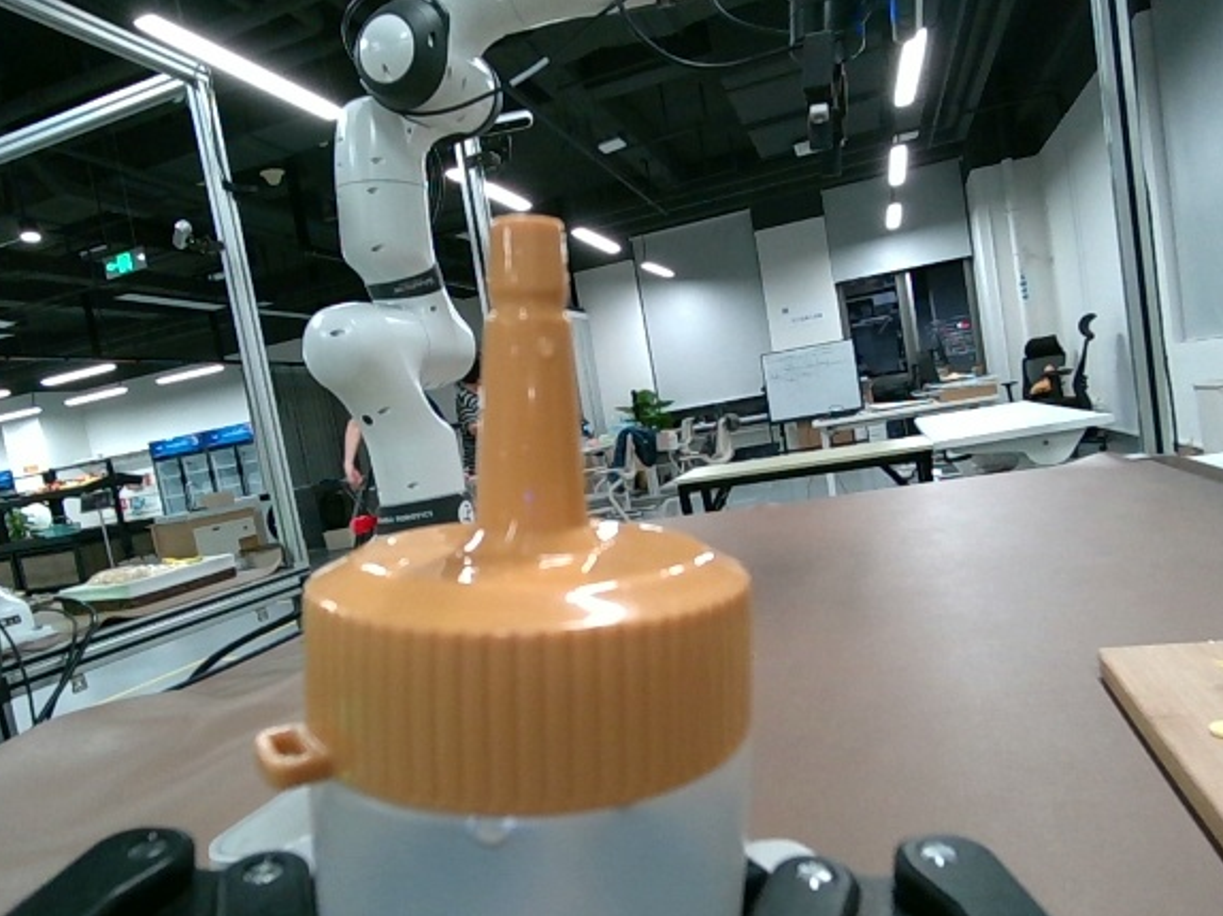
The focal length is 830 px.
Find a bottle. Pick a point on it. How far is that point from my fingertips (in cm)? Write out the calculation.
Where the fingertips would meet: pixel (568, 793), depth: about 16.4 cm
Bottle: pixel (529, 682), depth: about 8.3 cm
Forward = object depth - fingertip depth = 8.3 - 16.4 = -8.1 cm
Right of the fingertips: about 0.1 cm
Down from the fingertips: about -4.1 cm
Straight-line distance = sqrt(forward^2 + right^2 + down^2) = sqrt((-8.1)^2 + 0.1^2 + (-4.1)^2) = 9.1 cm
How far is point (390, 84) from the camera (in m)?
0.929
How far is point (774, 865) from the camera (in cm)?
11.4
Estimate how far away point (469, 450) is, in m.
1.096
